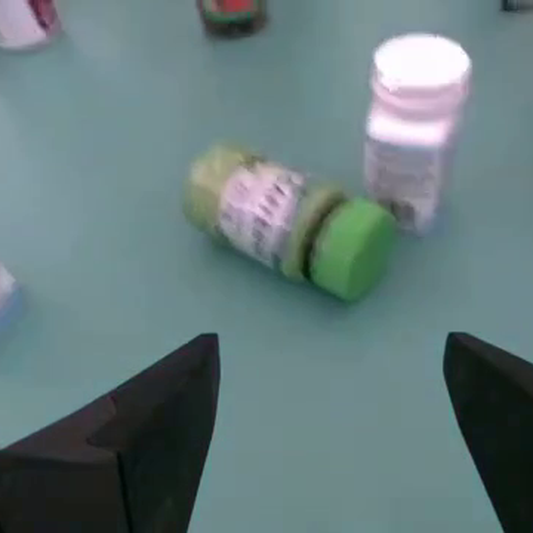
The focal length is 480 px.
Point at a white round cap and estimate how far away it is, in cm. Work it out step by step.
Position in the image: (422, 61)
Edge pixels: (372, 73), (470, 73)
Size in the image = 470 - 372 = 98 px
Actual size ~ 4.0 cm
Depth = focal length * actual size / size in the image = 480 * 4.0 / 98 = 19.6 cm
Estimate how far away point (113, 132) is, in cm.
34.4
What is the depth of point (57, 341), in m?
0.24
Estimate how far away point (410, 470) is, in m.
0.18
